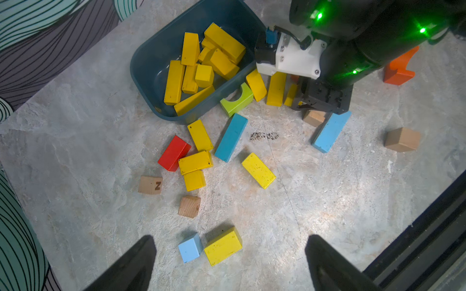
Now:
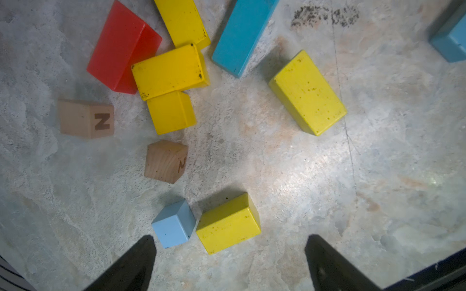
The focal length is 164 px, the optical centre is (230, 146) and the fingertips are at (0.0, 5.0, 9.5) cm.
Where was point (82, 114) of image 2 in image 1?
[151, 182]
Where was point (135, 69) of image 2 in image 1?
[180, 161]
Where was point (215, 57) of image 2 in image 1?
[216, 154]
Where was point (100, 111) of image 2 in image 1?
[158, 180]
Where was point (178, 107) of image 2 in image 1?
[198, 177]
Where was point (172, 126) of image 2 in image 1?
[195, 186]
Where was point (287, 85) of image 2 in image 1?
[247, 166]
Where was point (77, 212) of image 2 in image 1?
[127, 245]
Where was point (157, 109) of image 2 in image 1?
[188, 178]
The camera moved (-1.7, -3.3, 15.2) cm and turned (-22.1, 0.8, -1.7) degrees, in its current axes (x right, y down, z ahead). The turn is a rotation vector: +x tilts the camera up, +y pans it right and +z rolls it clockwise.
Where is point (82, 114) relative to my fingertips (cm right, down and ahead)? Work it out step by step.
In image 1: (151, 182)
Lens distortion: small
Without the rotation = (151, 182) rotated by (22.1, -0.8, 1.7) degrees = (149, 116)
Parallax in x = 149 - 82 = 67 px
Pixels from centre = 149 - 230 = -81 px
Depth = (focal length · move right - pixels from centre · move ahead) / parallax = (164 · (-1.7) - (-81) · 15.2) / 67 = (-278.8 - (-1231.2)) / 67 = 952.4 / 67 = 14.2 cm
Right of the camera = (x - centre x) · depth / focal length = (82 - 230) · 14.2 / 164 = -12.8 cm
Down from the camera = (y - centre y) · depth / focal length = (114 - 146) · 14.2 / 164 = -2.8 cm
Offset = (right, down, depth) - fingertips = (-12.8, -2.8, 14.2) - (0.0, 5.0, 9.5) = (-12.8, -7.8, 4.7) cm
Between the fingers? no
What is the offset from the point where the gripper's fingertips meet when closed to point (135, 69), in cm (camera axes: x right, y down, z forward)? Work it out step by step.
In image 1: (180, 161)
Lens distortion: small
Without the rotation = (180, 161) rotated by (22.1, -0.8, 1.7) degrees = (176, 95)
Parallax in x = 176 - 135 = 41 px
Pixels from centre = 176 - 230 = -54 px
Depth = (focal length · move right - pixels from centre · move ahead) / parallax = (164 · (-1.7) - (-54) · 15.2) / 41 = (-278.8 - (-820.8)) / 41 = 542 / 41 = 13.2 cm
Right of the camera ≈ -7.7 cm
Down from the camera ≈ -5.9 cm
Offset = (right, down, depth) - fingertips = (-7.7, -5.9, 13.2) - (0.0, 5.0, 9.5) = (-7.7, -10.9, 3.7) cm
Between the fingers? no
